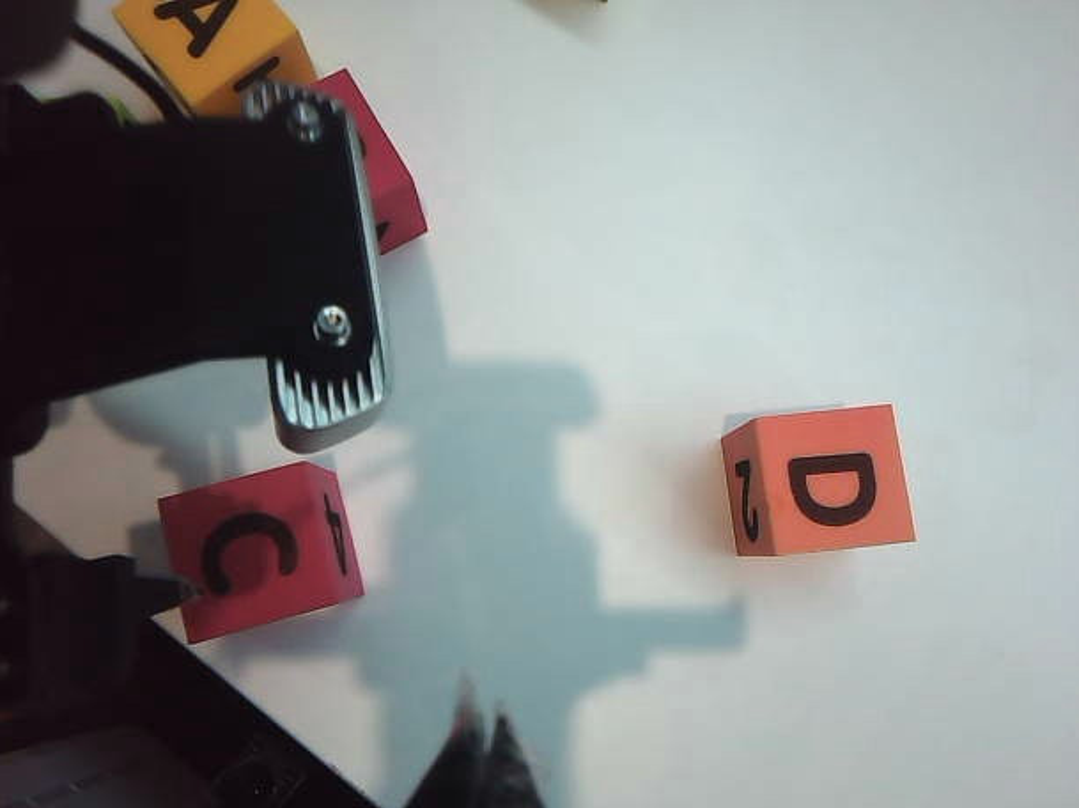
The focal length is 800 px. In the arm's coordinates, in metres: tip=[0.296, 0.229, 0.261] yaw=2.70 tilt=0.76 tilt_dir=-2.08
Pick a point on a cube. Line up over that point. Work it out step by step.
Cube: pixel (261, 541)
Where the gripper would land: (505, 632)
Error right in the picture: about -0.083 m
Error up in the picture: about 0.031 m
Picture right, in the arm's axes = (cos(yaw), sin(yaw)) = (cos(2.70), sin(2.70)) = (-0.904, 0.427)
Picture up, in the arm's axes = (-sin(yaw), cos(yaw)) = (-0.427, -0.904)
Move = error right * picture right + error up * picture up = -0.083 * (-0.904, 0.427) + 0.031 * (-0.427, -0.904) = (0.062, -0.063) m
Target = tip + move = (0.296, 0.229) + (0.062, -0.063) = (0.358, 0.166) m
Length of the move = sqrt(0.062^2 + (-0.063)^2) = 0.088 m
Already lined up (within 0.02 m)? 0.088 >= 0.02, so no
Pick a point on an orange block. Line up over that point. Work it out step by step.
Orange block: pixel (817, 479)
Where the gripper would land: (505, 632)
Error right in the picture: about 0.111 m
Error up in the picture: about 0.058 m
Picture right, in the arm's axes = (cos(yaw), sin(yaw)) = (cos(2.70), sin(2.70)) = (-0.904, 0.427)
Picture up, in the arm's axes = (-sin(yaw), cos(yaw)) = (-0.427, -0.904)
Move = error right * picture right + error up * picture up = 0.111 * (-0.904, 0.427) + 0.058 * (-0.427, -0.904) = (-0.125, -0.005) m
Target = tip + move = (0.296, 0.229) + (-0.125, -0.005) = (0.171, 0.224) m
Length of the move = sqrt((-0.125)^2 + (-0.005)^2) = 0.125 m
Already lined up (within 0.02 m)? 0.125 >= 0.02, so no
